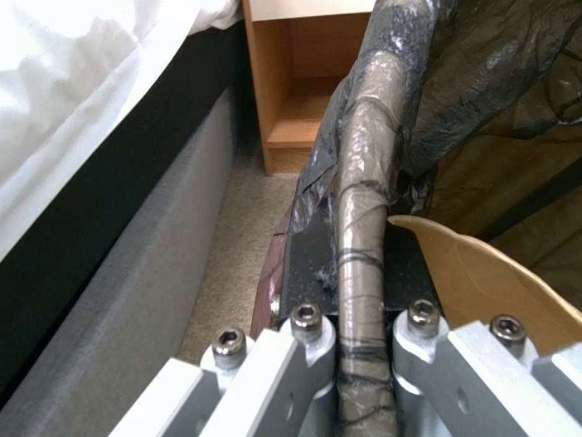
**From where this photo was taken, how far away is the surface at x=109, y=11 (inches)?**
15.2 in.

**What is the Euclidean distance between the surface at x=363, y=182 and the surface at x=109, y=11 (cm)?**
36.6 cm.

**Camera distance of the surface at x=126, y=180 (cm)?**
50.3 cm.

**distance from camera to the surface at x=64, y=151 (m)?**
0.366 m.

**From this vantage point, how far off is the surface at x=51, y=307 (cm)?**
41.0 cm.

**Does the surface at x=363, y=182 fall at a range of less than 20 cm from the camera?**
Yes.

